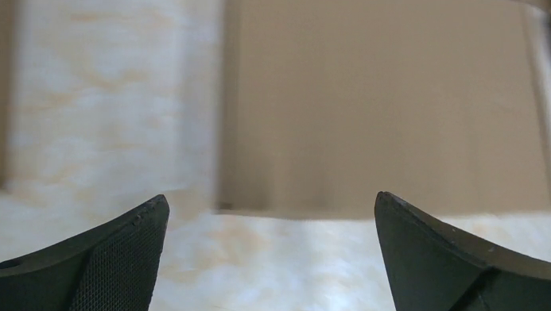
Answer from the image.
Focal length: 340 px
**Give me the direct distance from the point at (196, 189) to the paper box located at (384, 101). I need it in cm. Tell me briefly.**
approx 15.5 cm

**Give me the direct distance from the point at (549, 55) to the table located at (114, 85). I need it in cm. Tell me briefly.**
approx 44.4 cm

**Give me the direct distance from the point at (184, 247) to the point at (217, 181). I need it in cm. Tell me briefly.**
approx 5.6 cm

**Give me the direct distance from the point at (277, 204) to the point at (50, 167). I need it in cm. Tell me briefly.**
approx 16.8 cm

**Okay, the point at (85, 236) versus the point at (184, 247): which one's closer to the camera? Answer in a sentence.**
The point at (85, 236) is nearer the lens.

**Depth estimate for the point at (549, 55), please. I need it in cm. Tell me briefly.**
Estimated at 37.5 cm.

